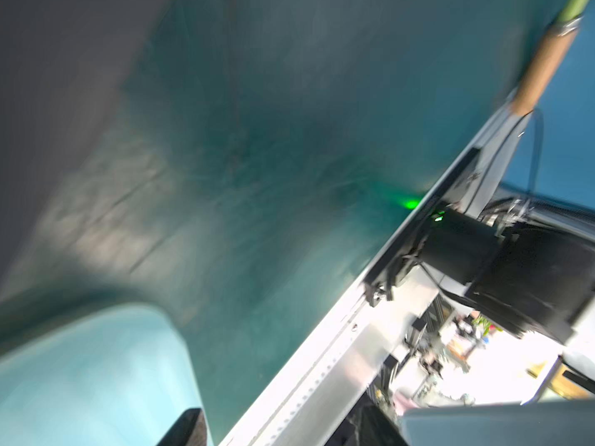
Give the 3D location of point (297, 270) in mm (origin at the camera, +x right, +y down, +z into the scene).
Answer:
(0, 31, 188)

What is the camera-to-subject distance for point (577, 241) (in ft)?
0.822

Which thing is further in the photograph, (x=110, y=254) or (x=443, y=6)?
(x=443, y=6)

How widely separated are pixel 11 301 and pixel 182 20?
0.293 feet

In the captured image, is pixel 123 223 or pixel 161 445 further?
pixel 123 223

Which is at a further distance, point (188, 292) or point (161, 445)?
point (188, 292)

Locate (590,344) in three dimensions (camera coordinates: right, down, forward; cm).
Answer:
(30.3, 11.8, 29.5)

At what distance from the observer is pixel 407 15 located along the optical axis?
142 mm

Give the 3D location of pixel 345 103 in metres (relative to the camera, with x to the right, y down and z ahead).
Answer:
(0.023, -0.054, 0.140)

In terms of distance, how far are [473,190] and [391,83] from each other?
1.127ft

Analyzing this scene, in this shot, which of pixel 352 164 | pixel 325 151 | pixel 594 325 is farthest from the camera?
pixel 594 325

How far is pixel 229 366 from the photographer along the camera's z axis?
18.5 centimetres

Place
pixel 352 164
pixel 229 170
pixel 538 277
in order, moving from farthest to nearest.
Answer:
pixel 538 277
pixel 352 164
pixel 229 170

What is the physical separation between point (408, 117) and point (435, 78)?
0.029 metres

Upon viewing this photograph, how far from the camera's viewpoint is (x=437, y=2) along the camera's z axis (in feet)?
0.505

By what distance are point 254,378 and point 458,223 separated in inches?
10.07

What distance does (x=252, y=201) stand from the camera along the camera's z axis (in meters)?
0.127

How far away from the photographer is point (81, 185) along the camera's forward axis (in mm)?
76

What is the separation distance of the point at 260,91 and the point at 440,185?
0.276m

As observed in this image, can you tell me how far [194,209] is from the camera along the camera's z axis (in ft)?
0.351

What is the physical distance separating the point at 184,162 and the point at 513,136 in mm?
530

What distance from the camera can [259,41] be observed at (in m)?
0.095

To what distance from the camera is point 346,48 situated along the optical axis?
0.124 meters
